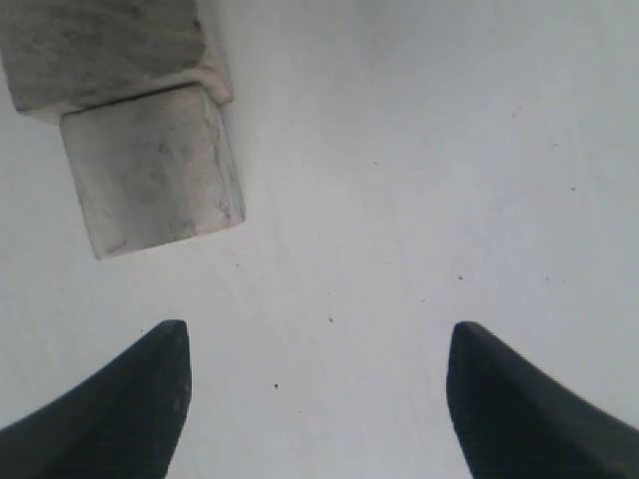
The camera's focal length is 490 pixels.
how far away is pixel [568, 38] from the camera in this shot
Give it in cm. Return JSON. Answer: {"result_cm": 17.5}
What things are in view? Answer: Two greyish-brown blocks, a pale speckled surface and two dark gripper fingers are in view.
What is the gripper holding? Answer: The gripper isn't holding anything.
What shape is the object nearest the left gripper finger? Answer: A block with a squarish face.
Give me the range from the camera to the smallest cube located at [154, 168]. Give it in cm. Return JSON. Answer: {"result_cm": 13.0}
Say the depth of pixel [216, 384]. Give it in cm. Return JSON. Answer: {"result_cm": 17.8}
